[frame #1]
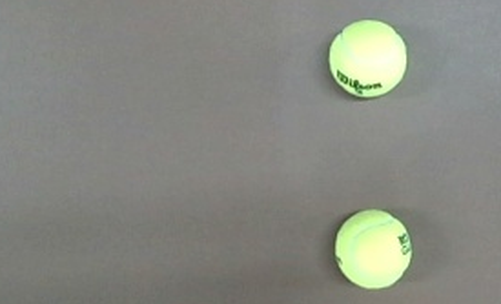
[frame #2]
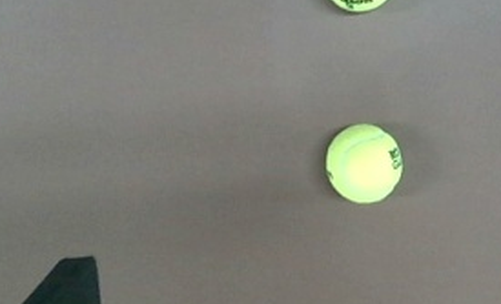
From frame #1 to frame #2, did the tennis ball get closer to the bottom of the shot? no
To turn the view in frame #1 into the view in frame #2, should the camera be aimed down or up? down
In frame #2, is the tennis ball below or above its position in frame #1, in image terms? above
